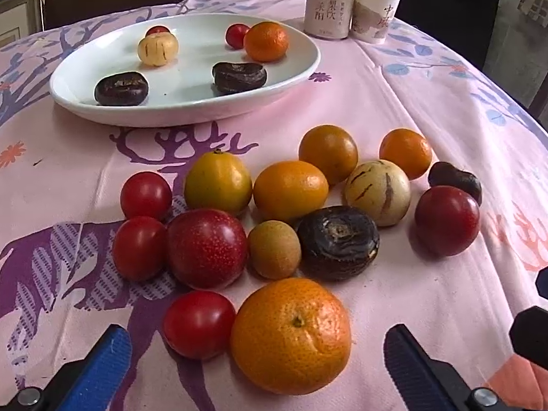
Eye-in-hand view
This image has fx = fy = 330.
<question>Starting at the camera, which would the arm touch after the longer straight move, the orange located at (292, 341) or the paper cup located at (374, 4)?</question>
<answer>The paper cup</answer>
<question>Which of the paper cup located at (374, 4) or the orange located at (292, 341) could the wrist camera touch with a shorter straight move?</question>
<answer>The orange</answer>
